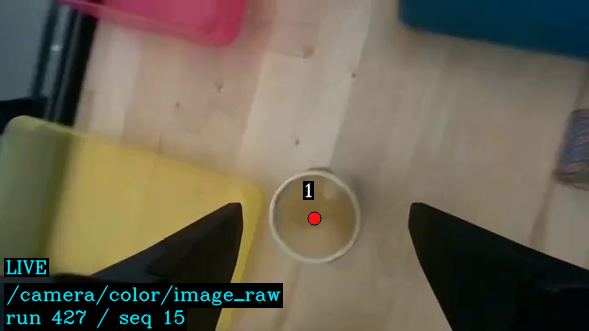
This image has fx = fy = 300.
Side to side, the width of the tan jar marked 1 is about 2.2 in.
